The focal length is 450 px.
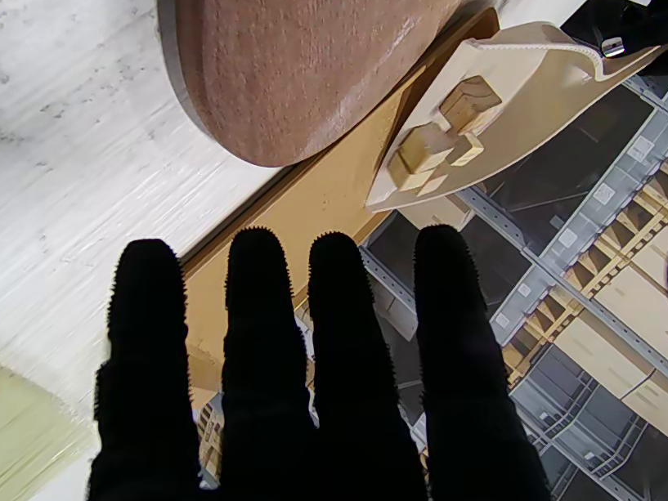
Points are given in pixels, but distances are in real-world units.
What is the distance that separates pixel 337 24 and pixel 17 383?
220 mm

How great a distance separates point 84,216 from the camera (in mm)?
166

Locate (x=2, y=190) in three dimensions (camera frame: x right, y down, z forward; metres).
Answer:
(-0.104, -0.019, 0.130)

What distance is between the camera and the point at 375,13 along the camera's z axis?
0.675 feet

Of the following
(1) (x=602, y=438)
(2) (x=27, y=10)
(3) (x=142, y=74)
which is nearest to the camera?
(2) (x=27, y=10)

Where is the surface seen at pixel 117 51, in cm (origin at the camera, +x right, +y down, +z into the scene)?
(-6.7, -6.1, 12.9)

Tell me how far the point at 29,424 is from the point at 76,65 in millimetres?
201

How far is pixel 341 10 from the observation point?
0.603 ft

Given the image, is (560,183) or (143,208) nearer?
(143,208)

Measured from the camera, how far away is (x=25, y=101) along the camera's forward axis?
0.12 m

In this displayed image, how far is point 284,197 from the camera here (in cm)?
29.8

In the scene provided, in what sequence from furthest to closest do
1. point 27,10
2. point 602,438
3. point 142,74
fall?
point 602,438 > point 142,74 > point 27,10

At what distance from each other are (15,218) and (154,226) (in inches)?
2.79

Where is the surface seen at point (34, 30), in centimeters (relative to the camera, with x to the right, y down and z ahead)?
(-7.8, -5.7, 10.7)

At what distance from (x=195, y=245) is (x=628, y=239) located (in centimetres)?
56.6

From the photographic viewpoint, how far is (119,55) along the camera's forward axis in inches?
5.15

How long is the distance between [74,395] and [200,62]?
21.3 cm

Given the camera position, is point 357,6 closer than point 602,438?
Yes

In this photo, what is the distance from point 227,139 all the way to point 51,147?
7.1 centimetres

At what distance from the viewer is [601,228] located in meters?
0.60

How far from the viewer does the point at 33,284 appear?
0.17m

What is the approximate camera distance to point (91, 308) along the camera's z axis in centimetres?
20.9

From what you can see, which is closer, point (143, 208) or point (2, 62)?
point (2, 62)
